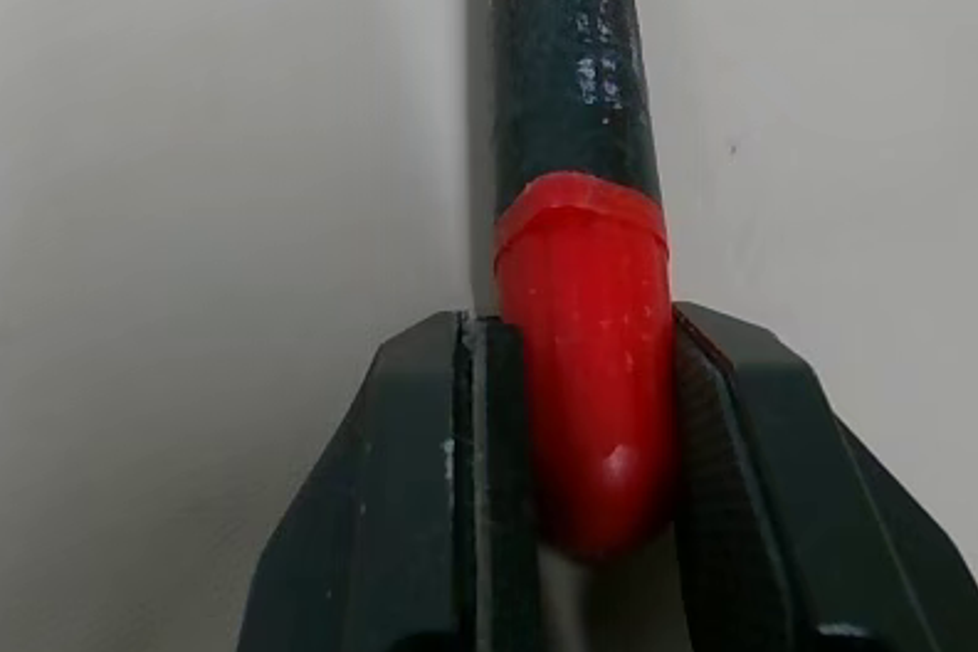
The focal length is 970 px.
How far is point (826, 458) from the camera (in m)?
0.067
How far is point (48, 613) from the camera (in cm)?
8.7
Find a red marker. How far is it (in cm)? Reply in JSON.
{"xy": [579, 221], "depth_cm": 8.9}
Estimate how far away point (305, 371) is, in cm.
10.0
